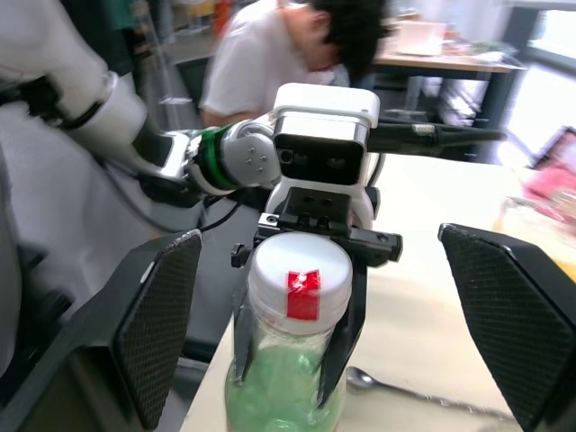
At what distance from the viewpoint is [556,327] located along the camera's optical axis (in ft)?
0.198

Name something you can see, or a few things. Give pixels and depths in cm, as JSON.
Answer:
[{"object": "person", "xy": [297, 54], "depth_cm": 91.6}, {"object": "long spoon", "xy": [405, 392], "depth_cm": 28.6}]

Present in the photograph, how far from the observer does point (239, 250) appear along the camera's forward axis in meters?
0.227

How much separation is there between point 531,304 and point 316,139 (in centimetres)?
10.3

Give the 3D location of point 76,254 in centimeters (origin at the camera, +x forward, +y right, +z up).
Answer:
(76.4, -46.0, -9.2)

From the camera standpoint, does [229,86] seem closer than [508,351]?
No

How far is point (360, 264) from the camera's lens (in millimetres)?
188

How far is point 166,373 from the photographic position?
0.234 feet

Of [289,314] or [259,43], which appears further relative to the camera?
[259,43]

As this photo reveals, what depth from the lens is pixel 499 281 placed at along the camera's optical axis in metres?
0.075

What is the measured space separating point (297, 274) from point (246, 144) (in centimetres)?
21.2

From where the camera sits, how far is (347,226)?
18.7cm

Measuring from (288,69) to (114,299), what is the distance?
3.113 feet

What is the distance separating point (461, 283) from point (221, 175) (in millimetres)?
272

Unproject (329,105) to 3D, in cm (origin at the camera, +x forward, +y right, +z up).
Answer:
(15.6, 1.8, 4.7)

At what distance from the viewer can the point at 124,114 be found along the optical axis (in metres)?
0.302

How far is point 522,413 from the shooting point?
68mm

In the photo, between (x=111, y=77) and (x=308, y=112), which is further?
(x=111, y=77)
